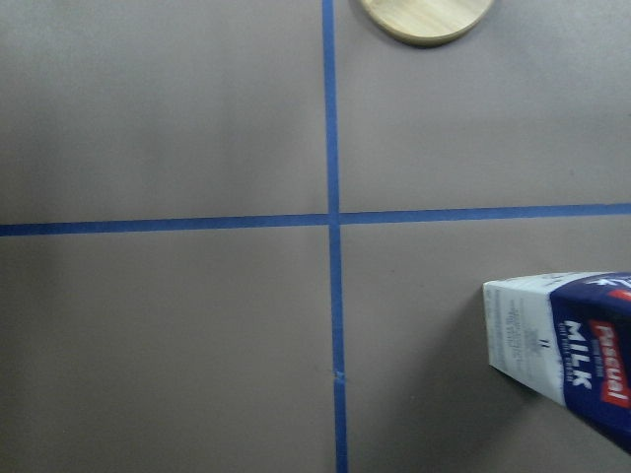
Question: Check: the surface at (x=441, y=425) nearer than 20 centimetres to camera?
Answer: No.

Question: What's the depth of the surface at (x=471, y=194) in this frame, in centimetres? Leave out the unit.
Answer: 39.4

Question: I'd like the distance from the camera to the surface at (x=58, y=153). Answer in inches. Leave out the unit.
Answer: 15.6

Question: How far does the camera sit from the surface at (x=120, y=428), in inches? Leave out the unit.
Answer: 15.3

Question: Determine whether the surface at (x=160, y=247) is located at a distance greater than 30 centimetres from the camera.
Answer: Yes.

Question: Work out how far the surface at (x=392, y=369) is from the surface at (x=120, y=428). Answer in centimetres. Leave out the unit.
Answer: 23.7

